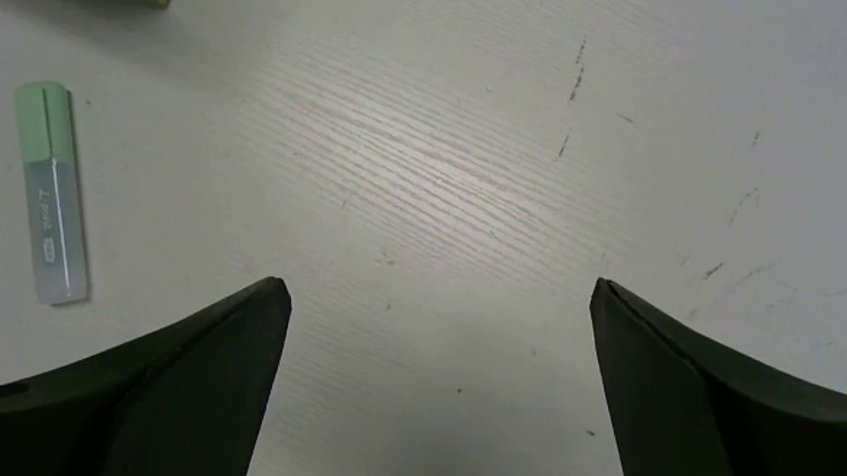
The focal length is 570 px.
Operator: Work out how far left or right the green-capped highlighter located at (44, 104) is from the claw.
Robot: 21.6 centimeters left, more or less.
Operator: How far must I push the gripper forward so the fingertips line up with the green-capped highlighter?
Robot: About 15.5 centimeters, forward only.
